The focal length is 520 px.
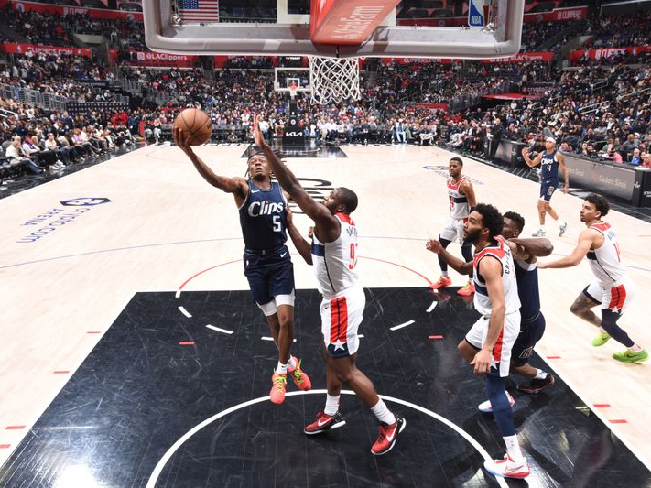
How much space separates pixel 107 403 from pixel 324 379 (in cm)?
174

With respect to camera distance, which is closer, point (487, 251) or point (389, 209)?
point (487, 251)

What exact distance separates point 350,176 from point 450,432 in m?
12.1

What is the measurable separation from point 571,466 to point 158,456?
2.74 metres

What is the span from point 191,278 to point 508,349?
15.5 feet

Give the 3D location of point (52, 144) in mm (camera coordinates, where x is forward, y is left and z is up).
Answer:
(16189, 8348, 3056)

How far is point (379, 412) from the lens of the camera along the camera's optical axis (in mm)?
3491

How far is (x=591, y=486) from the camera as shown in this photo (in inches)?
128

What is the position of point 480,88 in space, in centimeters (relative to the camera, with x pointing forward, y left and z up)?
(3160, -938, 943)

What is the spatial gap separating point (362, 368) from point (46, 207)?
9.10 metres

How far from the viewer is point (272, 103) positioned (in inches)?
1225

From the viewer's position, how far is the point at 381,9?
5.63m

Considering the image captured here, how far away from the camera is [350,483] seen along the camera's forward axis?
3.27 meters

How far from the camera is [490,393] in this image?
3319 mm

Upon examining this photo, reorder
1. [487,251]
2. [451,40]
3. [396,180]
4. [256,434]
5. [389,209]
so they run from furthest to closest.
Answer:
[396,180] > [389,209] > [451,40] > [256,434] > [487,251]

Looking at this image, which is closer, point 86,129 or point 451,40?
point 451,40

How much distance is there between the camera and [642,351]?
475 centimetres

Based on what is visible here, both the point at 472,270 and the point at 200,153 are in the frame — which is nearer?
the point at 472,270

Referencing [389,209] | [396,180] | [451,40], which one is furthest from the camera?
[396,180]

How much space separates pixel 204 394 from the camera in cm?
427

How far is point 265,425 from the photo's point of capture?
12.7 ft

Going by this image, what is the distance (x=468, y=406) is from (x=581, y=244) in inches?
66.1

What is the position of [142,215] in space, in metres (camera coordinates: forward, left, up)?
(10.56, 3.66, 0.57)
